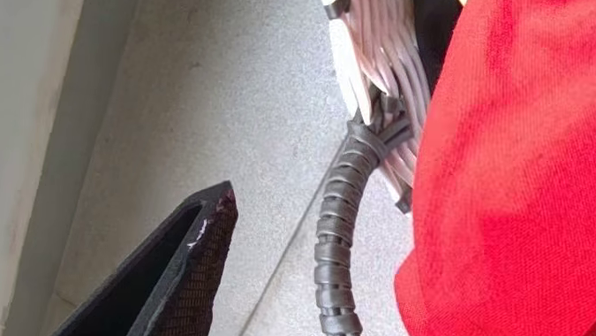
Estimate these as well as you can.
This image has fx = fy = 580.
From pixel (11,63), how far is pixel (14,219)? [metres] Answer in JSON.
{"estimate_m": 0.164}
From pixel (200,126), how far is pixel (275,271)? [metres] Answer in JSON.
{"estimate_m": 0.173}
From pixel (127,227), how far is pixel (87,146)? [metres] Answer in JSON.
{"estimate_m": 0.120}
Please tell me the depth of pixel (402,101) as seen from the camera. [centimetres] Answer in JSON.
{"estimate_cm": 22.3}
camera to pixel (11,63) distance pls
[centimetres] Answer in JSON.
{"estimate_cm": 45.1}
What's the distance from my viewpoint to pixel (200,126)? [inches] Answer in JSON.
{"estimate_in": 24.6}
